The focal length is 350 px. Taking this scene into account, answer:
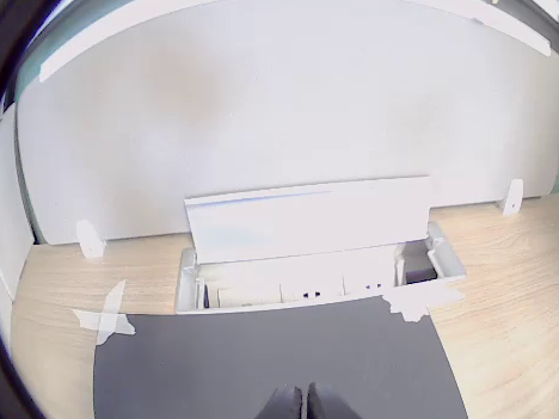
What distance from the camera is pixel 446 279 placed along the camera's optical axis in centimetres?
35.9

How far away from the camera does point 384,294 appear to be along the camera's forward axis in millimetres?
352

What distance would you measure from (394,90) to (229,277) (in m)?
0.30

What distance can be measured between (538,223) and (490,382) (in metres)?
0.34

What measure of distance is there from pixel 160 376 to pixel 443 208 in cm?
46.1

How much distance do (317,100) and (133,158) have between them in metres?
0.23

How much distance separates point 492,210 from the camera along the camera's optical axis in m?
0.46

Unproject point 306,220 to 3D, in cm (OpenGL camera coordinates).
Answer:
(3.3, -1.3, -42.3)

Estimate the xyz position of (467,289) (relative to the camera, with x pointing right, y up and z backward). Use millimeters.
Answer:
(222, -96, -341)

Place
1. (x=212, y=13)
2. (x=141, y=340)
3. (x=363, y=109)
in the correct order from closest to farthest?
(x=212, y=13) < (x=141, y=340) < (x=363, y=109)

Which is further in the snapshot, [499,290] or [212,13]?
[499,290]

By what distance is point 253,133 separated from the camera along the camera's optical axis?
362 millimetres

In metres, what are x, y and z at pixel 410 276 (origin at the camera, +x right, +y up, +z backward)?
(0.158, -0.082, -0.386)

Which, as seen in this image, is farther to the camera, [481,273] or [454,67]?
[481,273]

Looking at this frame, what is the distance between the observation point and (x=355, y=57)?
31.3cm

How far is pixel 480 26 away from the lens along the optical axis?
27.1cm

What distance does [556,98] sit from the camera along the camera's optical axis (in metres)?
0.32

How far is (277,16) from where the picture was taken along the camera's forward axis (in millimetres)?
279

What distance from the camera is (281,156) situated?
383mm

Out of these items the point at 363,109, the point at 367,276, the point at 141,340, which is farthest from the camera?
the point at 367,276

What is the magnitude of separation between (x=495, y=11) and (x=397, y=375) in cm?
45.6

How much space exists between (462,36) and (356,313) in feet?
1.15

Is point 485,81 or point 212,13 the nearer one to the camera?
point 212,13
